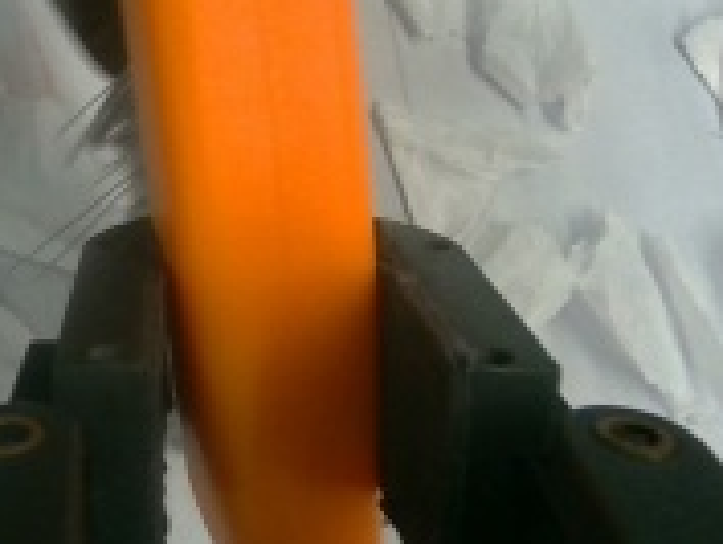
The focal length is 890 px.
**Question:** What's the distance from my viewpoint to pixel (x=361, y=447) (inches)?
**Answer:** roughly 3.8in

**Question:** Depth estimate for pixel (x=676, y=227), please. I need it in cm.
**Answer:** roughly 24.8cm

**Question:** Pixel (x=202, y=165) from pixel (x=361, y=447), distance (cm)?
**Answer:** roughly 3.5cm

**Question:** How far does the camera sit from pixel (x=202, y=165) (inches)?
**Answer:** roughly 3.4in

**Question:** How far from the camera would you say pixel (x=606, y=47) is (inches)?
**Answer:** roughly 9.9in

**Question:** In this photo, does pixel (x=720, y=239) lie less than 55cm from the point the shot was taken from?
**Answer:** yes

